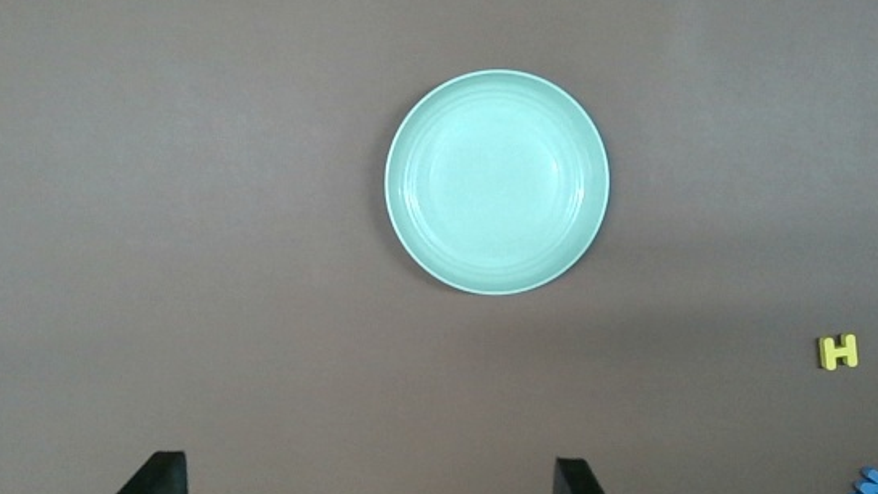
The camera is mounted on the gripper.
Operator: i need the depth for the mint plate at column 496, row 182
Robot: ~22.7 in
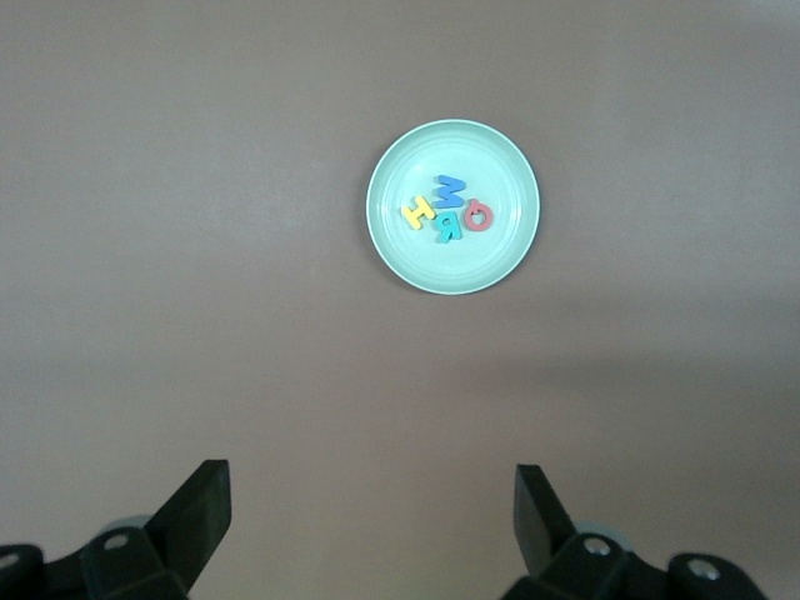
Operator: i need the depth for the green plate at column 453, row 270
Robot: ~23.2 in
